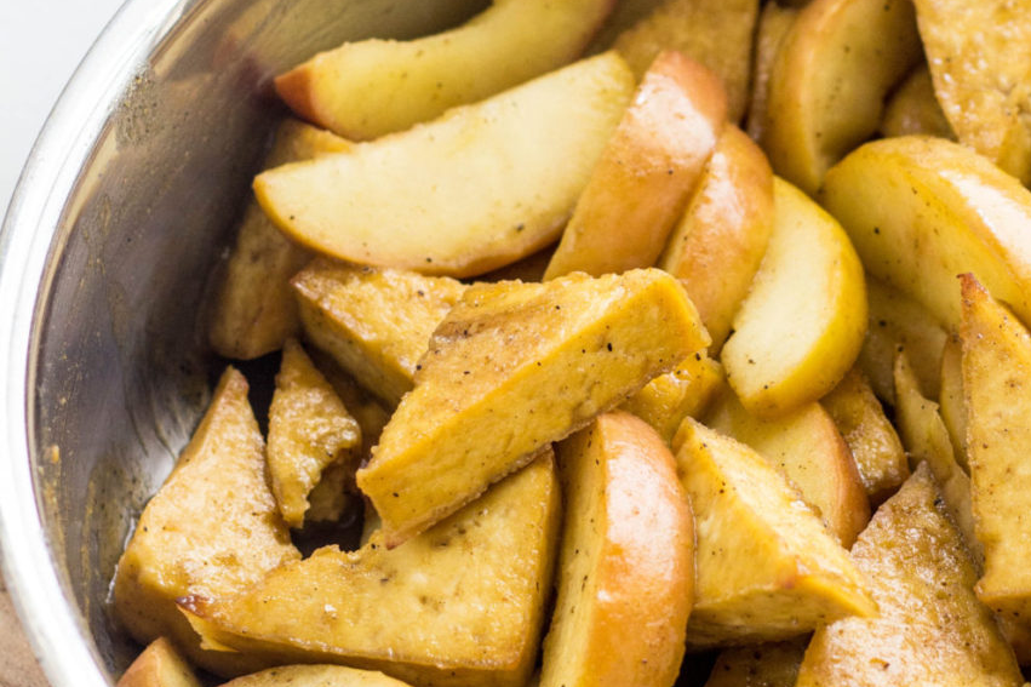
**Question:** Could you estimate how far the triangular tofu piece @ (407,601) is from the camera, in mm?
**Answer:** 458

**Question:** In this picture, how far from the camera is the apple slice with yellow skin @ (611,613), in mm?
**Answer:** 439

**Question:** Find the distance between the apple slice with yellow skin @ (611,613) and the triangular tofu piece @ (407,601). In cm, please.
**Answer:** 3.9

